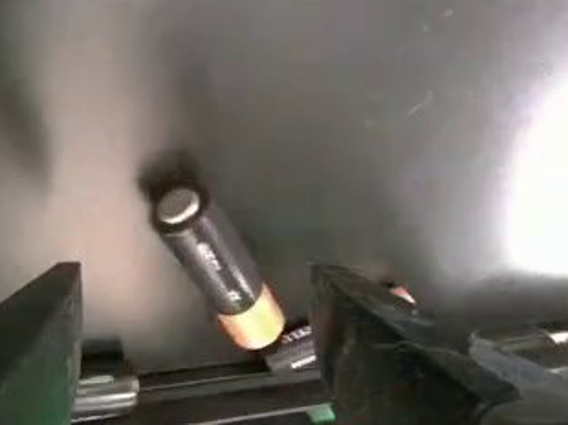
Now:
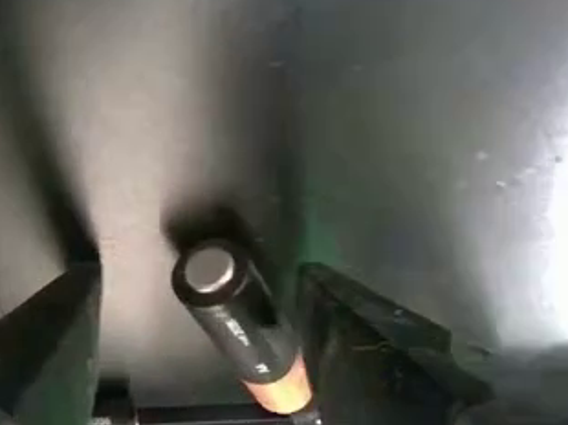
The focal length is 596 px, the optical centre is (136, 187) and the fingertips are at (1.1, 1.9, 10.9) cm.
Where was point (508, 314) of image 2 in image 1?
[446, 242]
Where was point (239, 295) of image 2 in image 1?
[205, 222]
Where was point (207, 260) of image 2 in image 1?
[175, 197]
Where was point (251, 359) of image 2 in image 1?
[222, 285]
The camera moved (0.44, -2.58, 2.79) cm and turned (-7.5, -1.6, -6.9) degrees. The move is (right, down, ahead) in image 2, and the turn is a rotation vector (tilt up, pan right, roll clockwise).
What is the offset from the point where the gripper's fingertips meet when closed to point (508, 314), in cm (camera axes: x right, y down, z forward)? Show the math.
Same point in image 1: (446, 242)
Lens distortion: small
Corrected for the turn = (446, 242) rotated by (7.5, 1.6, 6.9) degrees = (461, 202)
Disparity in y = 202 - 314 = -112 px
Pixels from centre = 202 - 187 = 15 px
Depth = (focal length * move down - pixels from centre * move ahead) / disparity = (596 * (-2.58) - 15 * 2.79) / (-112) = (-1537.68 - 41.85) / (-112) = -1579.53 / (-112) = 14.1 cm
Right of the camera = (x - centre x) * depth / focal length = (508 - 136) * 14.1 / 596 = 8.8 cm
Down from the camera = (y - centre y) * depth / focal length = (314 - 187) * 14.1 / 596 = 3.0 cm
Offset = (right, down, depth) - fingertips = (8.8, 3.0, 14.1) - (1.1, 1.9, 10.9) = (7.7, 1.1, 3.2) cm
Would the fingertips close on that exact spot? no
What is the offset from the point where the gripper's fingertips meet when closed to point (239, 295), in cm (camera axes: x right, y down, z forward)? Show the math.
Same point in image 1: (205, 222)
Lens distortion: small
Corrected for the turn = (205, 222) rotated by (7.5, 1.6, 6.9) degrees = (222, 153)
Disparity in y = 153 - 295 = -142 px
Pixels from centre = 153 - 187 = -34 px
Depth = (focal length * move down - pixels from centre * move ahead) / disparity = (596 * (-2.58) - (-34) * 2.79) / (-142) = (-1537.68 - (-94.86)) / (-142) = -1442.82 / (-142) = 10.2 cm
Right of the camera = (x - centre x) * depth / focal length = (239 - 136) * 10.2 / 596 = 1.8 cm
Down from the camera = (y - centre y) * depth / focal length = (295 - 187) * 10.2 / 596 = 1.8 cm
Offset = (right, down, depth) - fingertips = (1.8, 1.8, 10.2) - (1.1, 1.9, 10.9) = (0.7, -0.1, -0.7) cm
Would the fingertips close on that exact spot? yes
